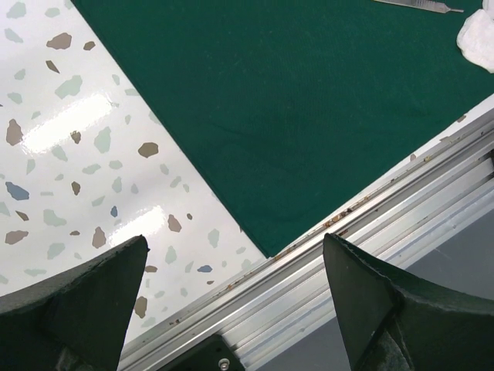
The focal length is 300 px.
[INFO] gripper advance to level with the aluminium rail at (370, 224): 13.0 centimetres.
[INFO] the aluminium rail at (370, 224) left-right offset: Right 15.5 centimetres.
